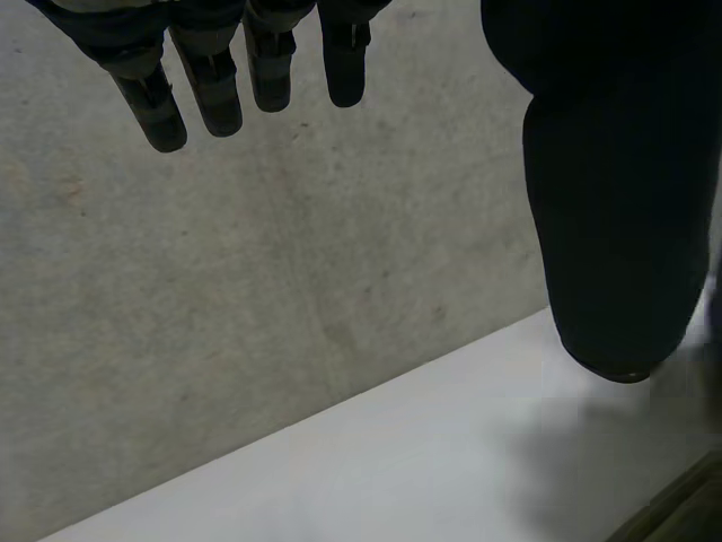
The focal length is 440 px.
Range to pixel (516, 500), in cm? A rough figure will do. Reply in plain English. The camera is separated from pixel (516, 500) by 45 cm.
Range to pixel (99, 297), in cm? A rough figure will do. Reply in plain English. The camera is separated from pixel (99, 297) by 57 cm.
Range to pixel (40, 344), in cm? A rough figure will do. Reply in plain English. The camera is separated from pixel (40, 344) by 55 cm.
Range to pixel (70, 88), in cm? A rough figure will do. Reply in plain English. The camera is separated from pixel (70, 88) by 55 cm.
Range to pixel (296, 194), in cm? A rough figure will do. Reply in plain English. The camera is separated from pixel (296, 194) by 66 cm.
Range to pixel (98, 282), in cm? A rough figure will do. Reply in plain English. The camera is separated from pixel (98, 282) by 57 cm.
